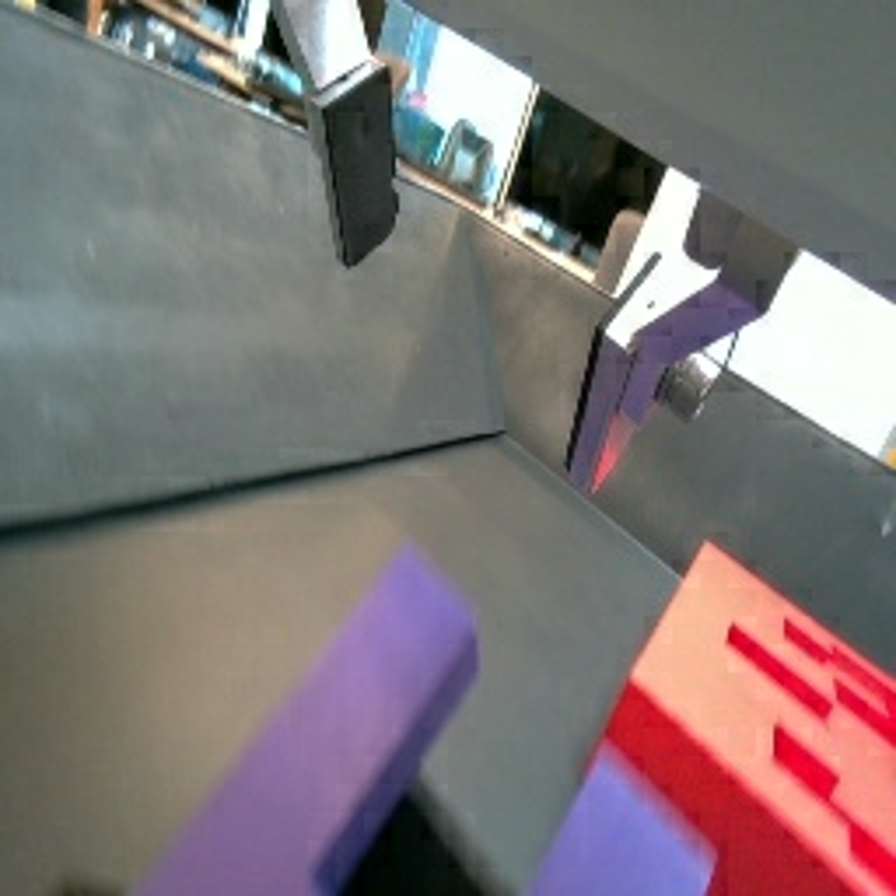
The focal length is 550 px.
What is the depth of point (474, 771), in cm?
24.7
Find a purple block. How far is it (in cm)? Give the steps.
Position in the image: (295, 813)
Edges: (273, 720), (389, 810)
Size in the image = sqrt((389 - 273)**2 + (810 - 720)**2) = 147 px
True size ~ 3.9 cm
Depth = focal length * true size / size in the image = 550 * 3.9 / 147 = 14.6 cm
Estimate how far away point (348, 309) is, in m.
0.435
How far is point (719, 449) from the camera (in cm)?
50.0
